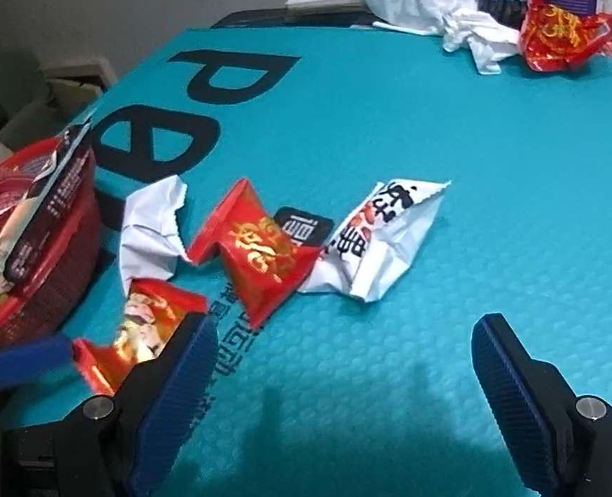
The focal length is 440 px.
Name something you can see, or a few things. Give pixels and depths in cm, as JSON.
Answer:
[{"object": "red wrapper", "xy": [563, 33], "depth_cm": 24.8}, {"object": "teal mat", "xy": [496, 179], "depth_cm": 22.7}, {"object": "red-gold packet", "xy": [142, 328], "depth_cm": 20.1}]

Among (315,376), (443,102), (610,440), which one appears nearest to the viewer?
(610,440)

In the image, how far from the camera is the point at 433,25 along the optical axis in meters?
0.33

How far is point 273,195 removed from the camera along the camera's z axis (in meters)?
0.27

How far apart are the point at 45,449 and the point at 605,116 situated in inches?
12.57

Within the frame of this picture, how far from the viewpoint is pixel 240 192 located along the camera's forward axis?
227 mm

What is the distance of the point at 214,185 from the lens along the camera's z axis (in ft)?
0.95

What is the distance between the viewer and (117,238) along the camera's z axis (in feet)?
0.93

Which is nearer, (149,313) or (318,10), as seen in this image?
(149,313)

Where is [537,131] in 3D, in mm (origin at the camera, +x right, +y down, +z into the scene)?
(145, -72, 239)

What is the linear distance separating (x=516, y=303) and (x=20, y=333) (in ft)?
0.83

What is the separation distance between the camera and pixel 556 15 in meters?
0.26

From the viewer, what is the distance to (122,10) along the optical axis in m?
0.67

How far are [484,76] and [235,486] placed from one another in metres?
0.30

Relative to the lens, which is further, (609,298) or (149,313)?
(149,313)

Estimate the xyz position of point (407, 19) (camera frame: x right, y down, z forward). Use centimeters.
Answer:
(8.8, -20.3, 34.2)

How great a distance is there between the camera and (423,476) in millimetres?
149

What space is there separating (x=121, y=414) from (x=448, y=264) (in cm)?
16.7
